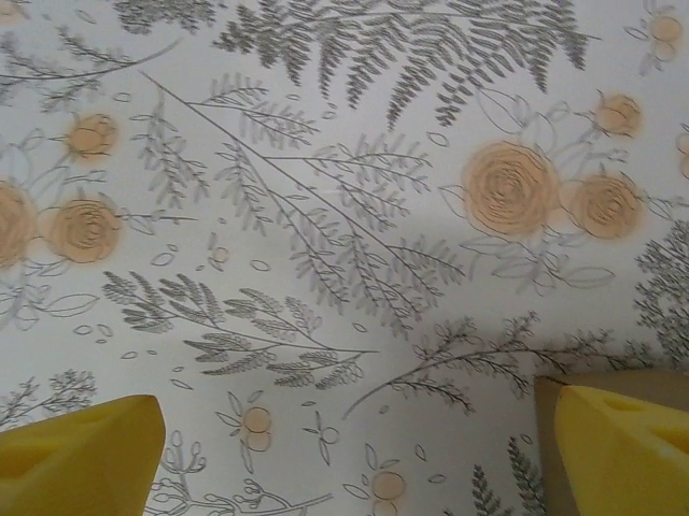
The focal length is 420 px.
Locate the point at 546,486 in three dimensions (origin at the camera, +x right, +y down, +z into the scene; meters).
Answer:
(0.079, 0.091, 0.165)

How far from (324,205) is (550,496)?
0.146 m

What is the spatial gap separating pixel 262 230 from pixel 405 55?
9.6cm

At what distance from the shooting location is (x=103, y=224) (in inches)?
6.73

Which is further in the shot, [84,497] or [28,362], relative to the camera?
[28,362]

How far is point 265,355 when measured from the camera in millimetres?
168

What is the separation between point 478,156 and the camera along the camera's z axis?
6.88 inches

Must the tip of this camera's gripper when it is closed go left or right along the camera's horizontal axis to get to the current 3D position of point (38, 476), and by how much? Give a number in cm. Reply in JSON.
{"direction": "left", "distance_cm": 4.8}

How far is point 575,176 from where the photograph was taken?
175 millimetres

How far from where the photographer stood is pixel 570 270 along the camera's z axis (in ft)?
0.564

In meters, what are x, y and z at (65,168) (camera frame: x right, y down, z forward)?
(-0.118, -0.038, 0.172)

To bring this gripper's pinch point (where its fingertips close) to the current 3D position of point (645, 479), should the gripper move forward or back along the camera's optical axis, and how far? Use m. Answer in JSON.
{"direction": "back", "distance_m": 0.028}

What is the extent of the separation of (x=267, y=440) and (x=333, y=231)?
8.7 cm

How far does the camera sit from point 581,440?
0.273 ft

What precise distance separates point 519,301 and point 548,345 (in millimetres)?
21

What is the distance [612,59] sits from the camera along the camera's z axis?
179mm

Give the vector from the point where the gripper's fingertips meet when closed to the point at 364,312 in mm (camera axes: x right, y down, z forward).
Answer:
(5, -13, 76)

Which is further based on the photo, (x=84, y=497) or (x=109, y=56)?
(x=109, y=56)

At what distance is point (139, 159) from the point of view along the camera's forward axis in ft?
0.568

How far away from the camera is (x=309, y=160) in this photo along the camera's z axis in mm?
174

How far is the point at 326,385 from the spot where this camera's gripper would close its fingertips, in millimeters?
76

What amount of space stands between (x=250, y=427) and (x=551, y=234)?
0.477 feet

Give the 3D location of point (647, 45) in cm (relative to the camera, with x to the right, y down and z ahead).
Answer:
(12.9, -9.2, 17.9)
